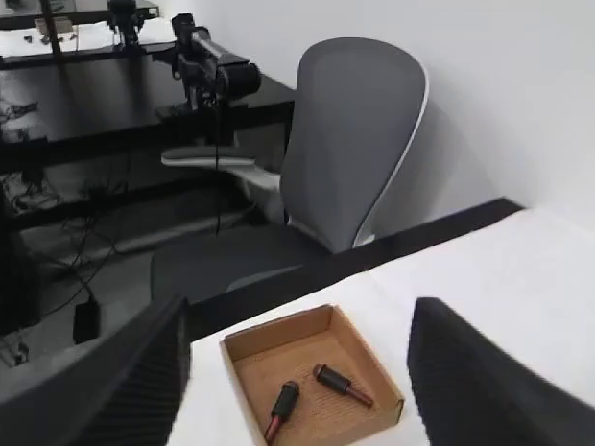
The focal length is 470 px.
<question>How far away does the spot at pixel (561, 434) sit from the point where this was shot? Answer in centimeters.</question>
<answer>6.5 cm or so.</answer>
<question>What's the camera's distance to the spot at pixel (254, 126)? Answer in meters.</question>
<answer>It's 1.402 m away.</answer>
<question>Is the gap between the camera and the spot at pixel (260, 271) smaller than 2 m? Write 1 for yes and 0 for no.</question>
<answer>1</answer>
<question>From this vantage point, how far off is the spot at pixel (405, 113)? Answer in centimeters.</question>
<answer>It's 87.3 cm away.</answer>
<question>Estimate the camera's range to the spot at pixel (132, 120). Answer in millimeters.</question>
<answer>I'd estimate 1263 mm.</answer>
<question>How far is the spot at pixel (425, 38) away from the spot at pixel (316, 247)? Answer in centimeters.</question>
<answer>Best guess: 57.6 cm.</answer>
